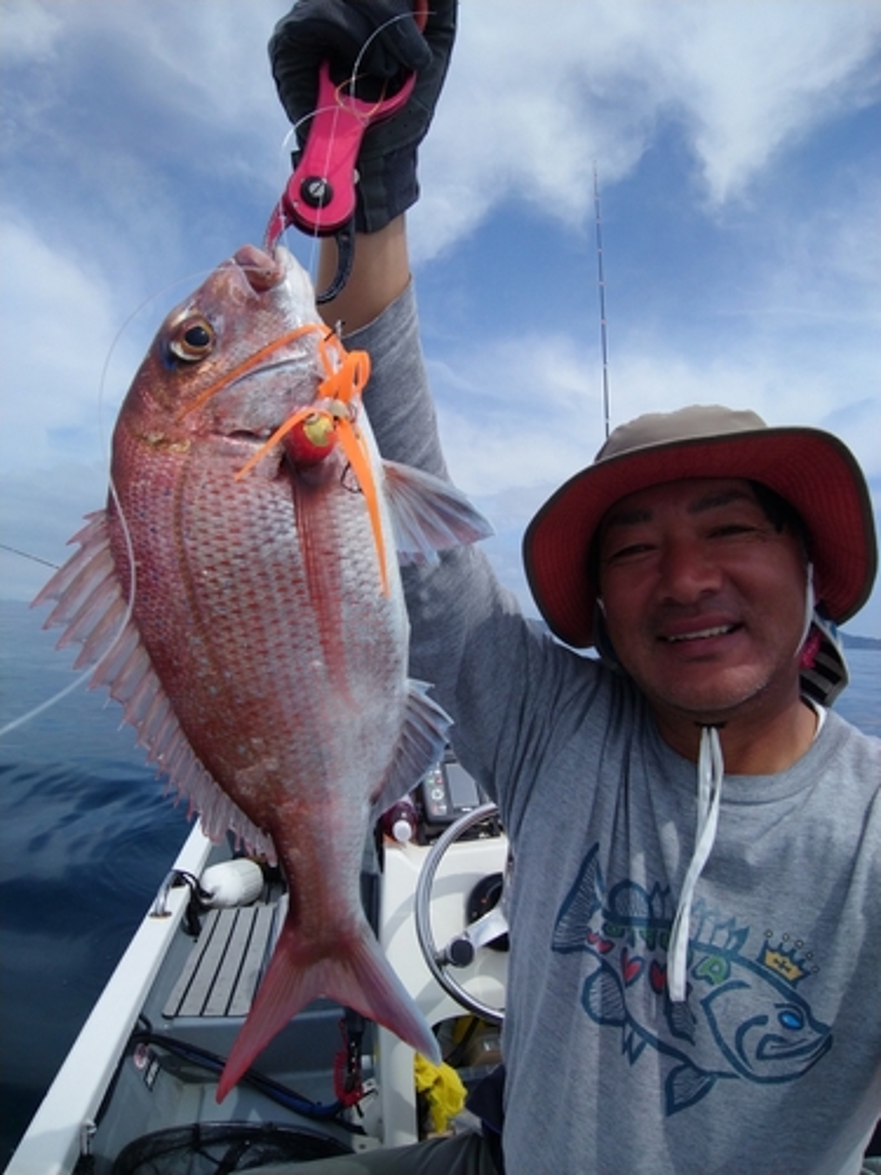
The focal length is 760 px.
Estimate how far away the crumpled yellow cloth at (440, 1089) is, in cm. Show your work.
Edges: (418, 1053), (439, 1135)
Real span ≈ 9.5 cm
Span in pixels = √((439 − 418)² + (1135 − 1053)²) = 85 px
Distance = focal length × real span / span in pixels = 760 × 9.5 / 85 = 84.9 cm
